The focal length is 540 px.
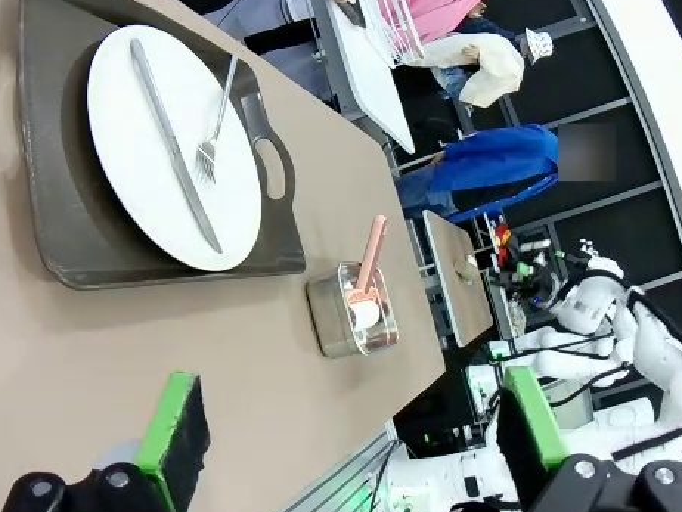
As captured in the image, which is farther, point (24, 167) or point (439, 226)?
point (439, 226)

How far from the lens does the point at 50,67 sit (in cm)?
37.2

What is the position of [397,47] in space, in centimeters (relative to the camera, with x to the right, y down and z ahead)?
(22.6, -82.6, 201.7)

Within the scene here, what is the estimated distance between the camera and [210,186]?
53.7 cm

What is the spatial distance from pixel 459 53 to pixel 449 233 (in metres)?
1.321

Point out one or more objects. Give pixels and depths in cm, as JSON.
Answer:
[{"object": "tray", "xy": [68, 242], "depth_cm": 35.4}]

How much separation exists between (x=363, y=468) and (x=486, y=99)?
295.3cm

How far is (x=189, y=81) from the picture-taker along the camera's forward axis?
54.1 centimetres

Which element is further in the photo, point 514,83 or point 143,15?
point 514,83

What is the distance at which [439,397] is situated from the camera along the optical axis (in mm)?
2059

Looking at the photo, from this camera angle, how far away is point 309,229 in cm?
77.3

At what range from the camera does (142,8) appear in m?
0.472

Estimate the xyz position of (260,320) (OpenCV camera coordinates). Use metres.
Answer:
(-0.088, 0.071, 0.581)

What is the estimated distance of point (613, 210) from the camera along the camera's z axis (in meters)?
4.567

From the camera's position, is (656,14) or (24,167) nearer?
(24,167)

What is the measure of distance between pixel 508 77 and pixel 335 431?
3144 millimetres

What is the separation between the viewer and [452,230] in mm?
2706

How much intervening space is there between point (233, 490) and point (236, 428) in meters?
0.060
